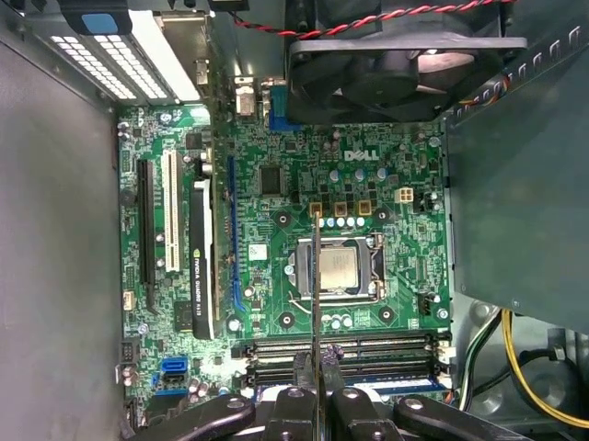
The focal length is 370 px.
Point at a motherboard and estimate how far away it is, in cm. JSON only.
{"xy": [224, 197], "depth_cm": 22.4}
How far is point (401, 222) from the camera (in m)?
0.278
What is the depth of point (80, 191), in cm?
22.3
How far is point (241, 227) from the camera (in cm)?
27.2
